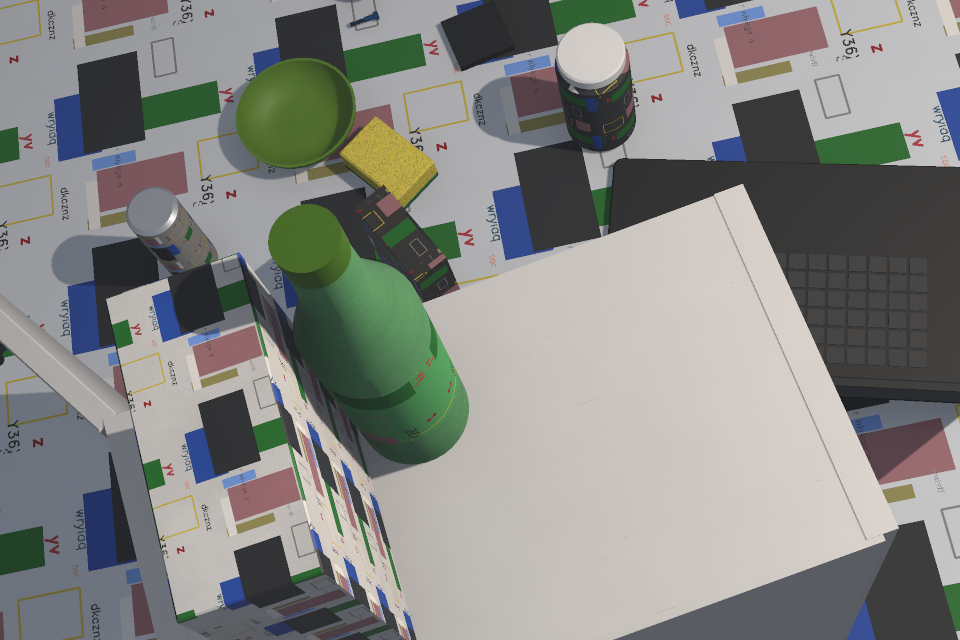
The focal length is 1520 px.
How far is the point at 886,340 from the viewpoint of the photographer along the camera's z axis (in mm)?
1436

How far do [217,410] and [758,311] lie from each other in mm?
322

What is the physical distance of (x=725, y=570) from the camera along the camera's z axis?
0.762 m

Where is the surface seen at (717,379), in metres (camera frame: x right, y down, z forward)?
(0.125, 0.031, 0.798)

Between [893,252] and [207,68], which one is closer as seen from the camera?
[893,252]

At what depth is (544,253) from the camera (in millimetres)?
1534

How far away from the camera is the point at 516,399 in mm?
810

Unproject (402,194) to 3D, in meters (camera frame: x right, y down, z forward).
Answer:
(-0.079, -0.128, 1.548)

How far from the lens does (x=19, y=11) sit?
1739 millimetres

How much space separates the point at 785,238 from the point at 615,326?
71.4cm

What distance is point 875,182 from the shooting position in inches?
58.85

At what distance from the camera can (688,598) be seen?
76.0 centimetres

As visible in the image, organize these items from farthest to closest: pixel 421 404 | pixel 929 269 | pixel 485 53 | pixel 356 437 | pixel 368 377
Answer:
pixel 485 53
pixel 929 269
pixel 356 437
pixel 421 404
pixel 368 377

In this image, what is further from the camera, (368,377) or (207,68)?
(207,68)

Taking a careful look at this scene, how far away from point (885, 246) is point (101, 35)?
891mm

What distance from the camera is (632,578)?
0.767 m

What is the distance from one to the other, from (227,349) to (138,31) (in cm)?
116.5
